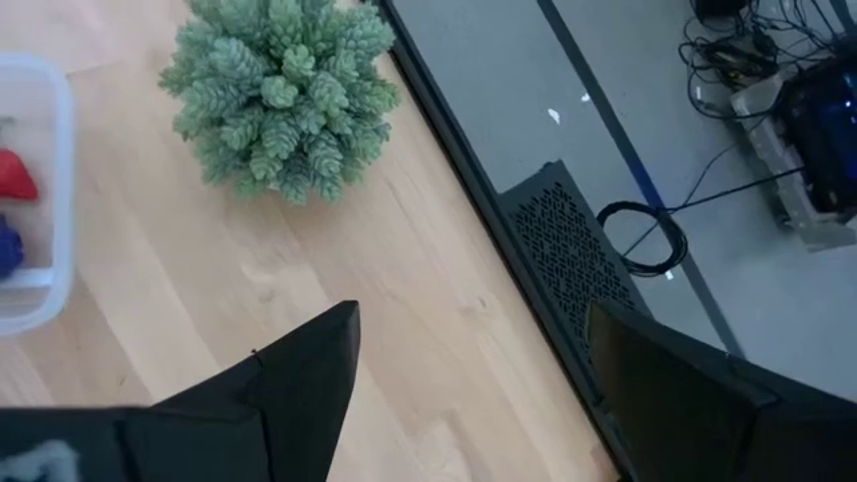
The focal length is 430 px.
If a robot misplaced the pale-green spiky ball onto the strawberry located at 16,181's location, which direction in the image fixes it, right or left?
Right.

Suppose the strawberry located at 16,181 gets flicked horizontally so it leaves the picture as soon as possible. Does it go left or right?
Left.

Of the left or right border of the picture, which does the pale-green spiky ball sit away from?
Right.

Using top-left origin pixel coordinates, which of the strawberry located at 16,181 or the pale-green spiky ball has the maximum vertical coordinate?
The strawberry.

